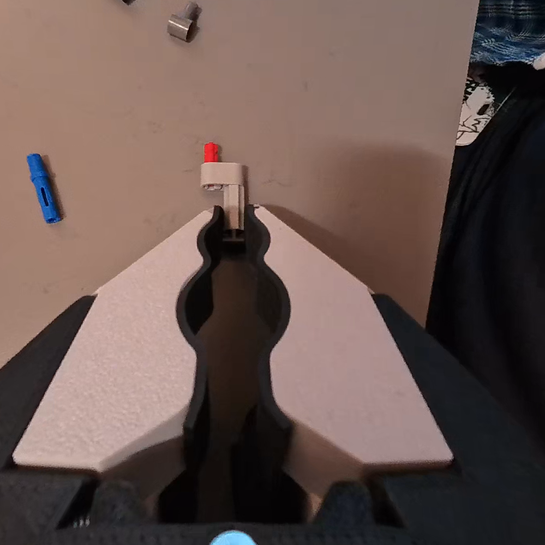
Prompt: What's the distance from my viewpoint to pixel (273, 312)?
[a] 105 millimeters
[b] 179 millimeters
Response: a

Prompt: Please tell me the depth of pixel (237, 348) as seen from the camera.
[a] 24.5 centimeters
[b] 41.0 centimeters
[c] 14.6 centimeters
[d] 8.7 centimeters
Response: c

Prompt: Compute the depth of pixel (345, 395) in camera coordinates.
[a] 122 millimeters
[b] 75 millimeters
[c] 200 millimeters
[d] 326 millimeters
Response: b

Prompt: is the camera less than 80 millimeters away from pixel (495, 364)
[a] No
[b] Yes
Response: a

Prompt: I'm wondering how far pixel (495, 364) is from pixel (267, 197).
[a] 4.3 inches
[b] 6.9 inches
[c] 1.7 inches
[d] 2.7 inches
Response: a

